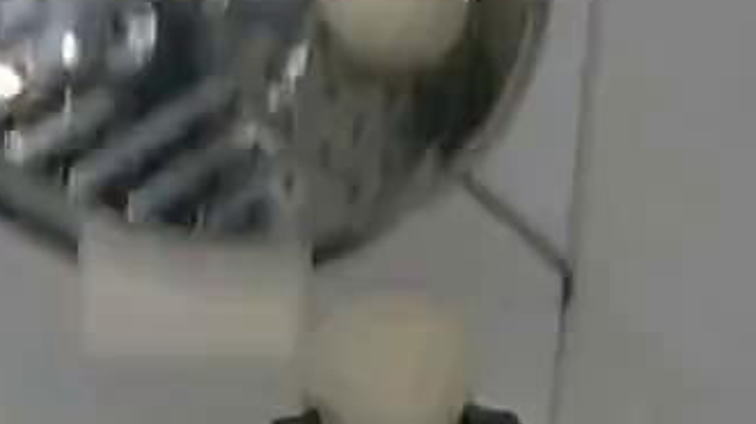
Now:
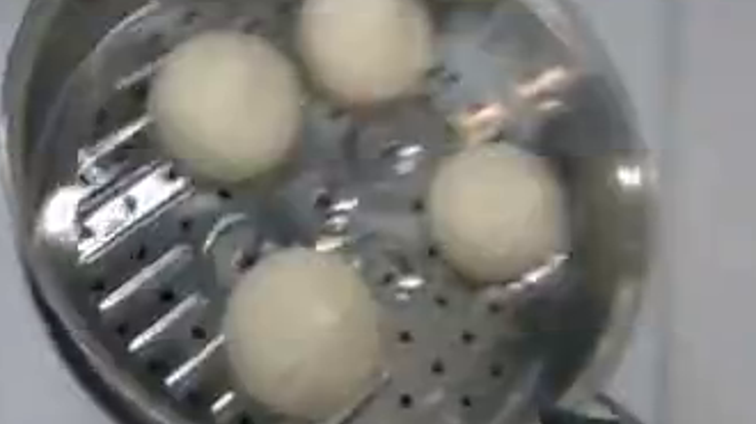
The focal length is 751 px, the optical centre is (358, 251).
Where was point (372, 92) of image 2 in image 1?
out of view
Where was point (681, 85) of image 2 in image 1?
out of view
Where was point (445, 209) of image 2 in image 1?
out of view
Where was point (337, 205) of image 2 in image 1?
out of view
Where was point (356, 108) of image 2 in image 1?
out of view
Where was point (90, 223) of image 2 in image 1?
out of view
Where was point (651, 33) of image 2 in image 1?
out of view
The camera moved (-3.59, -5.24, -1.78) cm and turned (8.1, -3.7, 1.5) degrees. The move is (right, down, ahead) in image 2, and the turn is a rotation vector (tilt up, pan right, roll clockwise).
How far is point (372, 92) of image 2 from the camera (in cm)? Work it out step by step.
Match in image 1: out of view, so can't triangulate
Estimated depth ≈ 40.3 cm
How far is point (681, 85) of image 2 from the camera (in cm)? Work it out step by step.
Match in image 1: out of view, so can't triangulate
Estimated depth ≈ 68.2 cm
